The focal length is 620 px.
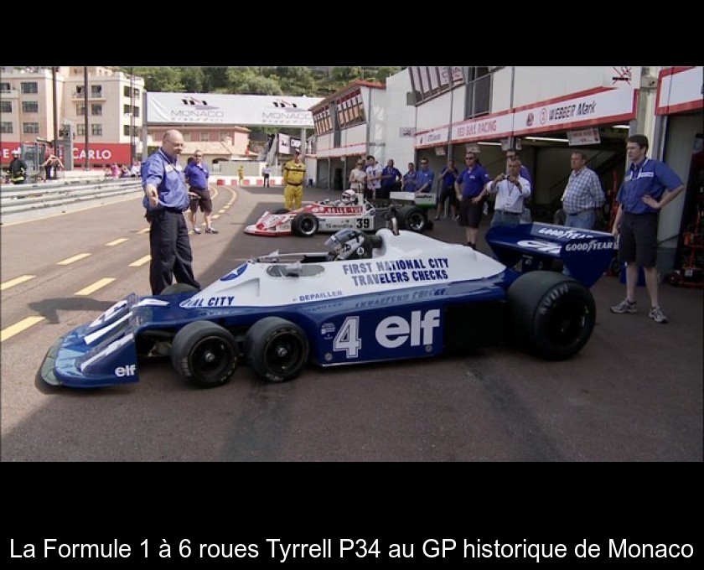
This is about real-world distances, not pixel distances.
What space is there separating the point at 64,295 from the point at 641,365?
226 inches

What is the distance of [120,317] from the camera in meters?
4.50

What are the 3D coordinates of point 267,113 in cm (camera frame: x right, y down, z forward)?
(-406, -826, 2969)

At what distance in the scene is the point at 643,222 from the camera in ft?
18.4

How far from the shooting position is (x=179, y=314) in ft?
14.4

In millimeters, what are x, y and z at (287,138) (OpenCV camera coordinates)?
(-5825, -13287, 56000)

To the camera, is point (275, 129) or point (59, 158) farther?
point (275, 129)

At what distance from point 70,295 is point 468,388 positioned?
466 centimetres

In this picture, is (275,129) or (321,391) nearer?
(321,391)

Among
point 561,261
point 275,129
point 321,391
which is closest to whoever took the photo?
point 321,391

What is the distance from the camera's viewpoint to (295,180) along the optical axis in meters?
15.0

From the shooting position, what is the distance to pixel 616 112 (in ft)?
30.1

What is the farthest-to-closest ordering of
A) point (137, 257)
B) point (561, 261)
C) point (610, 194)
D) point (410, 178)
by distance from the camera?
point (410, 178) > point (610, 194) > point (137, 257) > point (561, 261)

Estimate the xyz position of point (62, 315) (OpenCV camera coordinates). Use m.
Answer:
(-2.78, 0.29, 5.93)

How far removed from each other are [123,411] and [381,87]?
29188mm

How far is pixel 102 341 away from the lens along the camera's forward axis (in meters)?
4.23

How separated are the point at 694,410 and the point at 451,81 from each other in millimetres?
17553

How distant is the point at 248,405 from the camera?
153 inches

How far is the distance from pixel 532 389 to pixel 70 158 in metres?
7.14

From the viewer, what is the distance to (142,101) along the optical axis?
5.43 metres

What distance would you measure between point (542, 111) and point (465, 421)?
32.9ft

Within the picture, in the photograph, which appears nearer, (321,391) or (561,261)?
(321,391)

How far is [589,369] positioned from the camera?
459 centimetres
